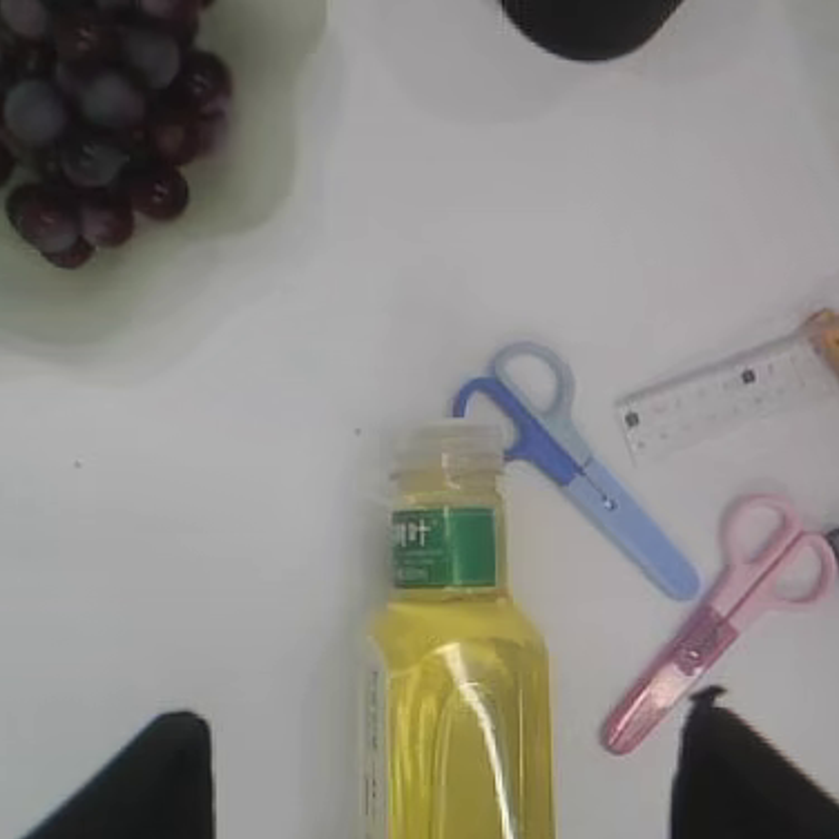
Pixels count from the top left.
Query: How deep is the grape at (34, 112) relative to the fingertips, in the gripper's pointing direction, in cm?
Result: 25.0 cm.
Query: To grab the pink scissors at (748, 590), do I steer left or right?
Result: Right.
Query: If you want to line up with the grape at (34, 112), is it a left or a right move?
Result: Left.
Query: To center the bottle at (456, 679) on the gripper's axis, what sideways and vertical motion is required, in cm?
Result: 0.7 cm to the right, 11.2 cm down.
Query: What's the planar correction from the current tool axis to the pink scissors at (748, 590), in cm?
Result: 12.5 cm to the right, 11.9 cm down.
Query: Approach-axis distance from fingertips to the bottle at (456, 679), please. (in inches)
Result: 8.5 in.
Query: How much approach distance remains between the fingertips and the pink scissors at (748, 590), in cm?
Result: 29.8 cm.
